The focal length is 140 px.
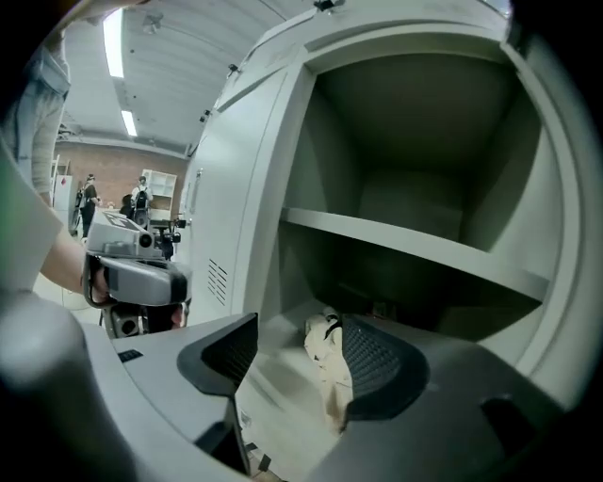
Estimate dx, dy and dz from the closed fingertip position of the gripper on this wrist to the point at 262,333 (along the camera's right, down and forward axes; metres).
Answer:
(-0.060, 0.108, 0.115)

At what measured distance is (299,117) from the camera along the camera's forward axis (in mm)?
139

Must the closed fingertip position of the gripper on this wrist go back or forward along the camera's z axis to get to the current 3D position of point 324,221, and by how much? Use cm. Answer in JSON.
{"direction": "forward", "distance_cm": 4.0}

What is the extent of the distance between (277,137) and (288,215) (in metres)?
0.091

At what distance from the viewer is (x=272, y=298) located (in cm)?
24.2

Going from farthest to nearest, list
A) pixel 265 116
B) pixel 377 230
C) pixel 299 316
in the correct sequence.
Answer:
pixel 299 316, pixel 265 116, pixel 377 230

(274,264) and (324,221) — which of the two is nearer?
(324,221)

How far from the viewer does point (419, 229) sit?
33.4 centimetres

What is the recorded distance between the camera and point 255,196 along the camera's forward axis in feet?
0.487

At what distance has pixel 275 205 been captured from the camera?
0.156m

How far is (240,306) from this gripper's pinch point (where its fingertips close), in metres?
0.098

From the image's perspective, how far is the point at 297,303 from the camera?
31.2cm

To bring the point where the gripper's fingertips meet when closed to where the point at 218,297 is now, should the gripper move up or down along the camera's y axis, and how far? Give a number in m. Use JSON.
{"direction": "down", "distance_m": 0.038}

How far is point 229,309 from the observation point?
187 millimetres

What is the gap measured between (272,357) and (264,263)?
0.153m

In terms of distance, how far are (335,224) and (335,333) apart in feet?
0.442

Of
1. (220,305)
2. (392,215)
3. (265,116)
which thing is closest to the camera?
(265,116)

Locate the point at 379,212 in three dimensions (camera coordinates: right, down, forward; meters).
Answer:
(0.251, -0.097, 0.414)

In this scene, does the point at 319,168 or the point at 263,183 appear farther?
the point at 319,168

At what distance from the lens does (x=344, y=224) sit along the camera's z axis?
134mm

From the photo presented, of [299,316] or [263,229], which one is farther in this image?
[299,316]

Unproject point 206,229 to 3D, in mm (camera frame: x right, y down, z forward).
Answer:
(-171, -25, 232)

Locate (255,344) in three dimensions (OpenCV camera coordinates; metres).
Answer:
(-0.033, 0.075, 0.090)

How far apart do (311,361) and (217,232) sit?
0.826 ft

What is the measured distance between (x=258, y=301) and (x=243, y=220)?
0.105 m

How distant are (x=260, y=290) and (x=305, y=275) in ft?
0.481

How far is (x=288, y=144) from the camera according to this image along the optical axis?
0.144m
